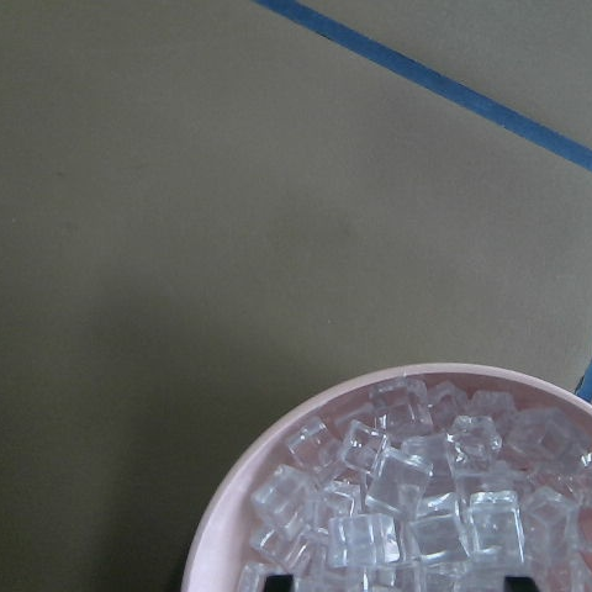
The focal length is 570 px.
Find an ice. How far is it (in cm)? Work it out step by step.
Pixel: (363, 542)
Edges: (329, 540), (396, 540)
Size in pixels = 396 - 329 = 67 px
Actual size ≈ 3.0 cm
Distance = focal length × actual size / size in pixels = 570 × 3.0 / 67 = 25.5 cm
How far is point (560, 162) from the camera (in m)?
0.309
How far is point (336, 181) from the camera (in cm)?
30.8
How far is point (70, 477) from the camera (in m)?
0.314
